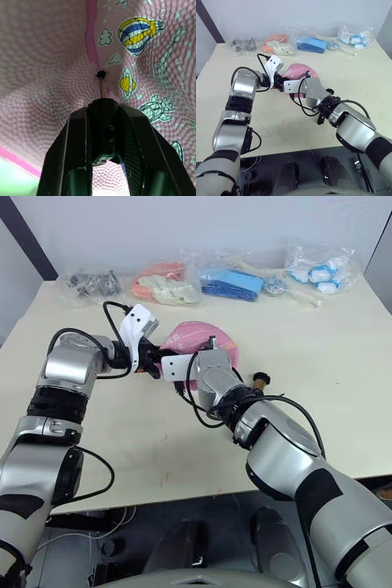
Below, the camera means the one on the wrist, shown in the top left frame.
Is the spot at pixel (159, 121) located more distant from the camera compared to the spot at pixel (179, 12)?
Options: No | Yes
-> Yes
Now determine: the spot at pixel (158, 115) or the spot at pixel (41, 63), which is farther from the camera?
Options: the spot at pixel (158, 115) | the spot at pixel (41, 63)
-> the spot at pixel (158, 115)
Give the depth of the spot at pixel (28, 122) relative to the camera.
Options: 7.7 in | 3.7 in
-> 3.7 in
How far apart, point to point, are the spot at pixel (28, 122) and the spot at pixel (54, 115) in inches?
-> 0.6 in
What is the distance between the camera and the spot at pixel (4, 142)?
Options: 1.9 in | 3.5 in | 1.1 in
-> 3.5 in
Distance of the spot at pixel (158, 115) relative to the spot at pixel (179, 12)?
Options: 1.0 in | 0.7 in | 1.4 in | 1.9 in
-> 1.9 in
What depth would a depth sensor at the camera report for the spot at pixel (54, 115)?
Options: 4.1 in | 1.9 in
-> 4.1 in
I'm wondering how far the spot at pixel (41, 63) is from the spot at pixel (159, 121).
Options: 0.6 in | 5.4 in | 1.2 in | 2.6 in
-> 2.6 in
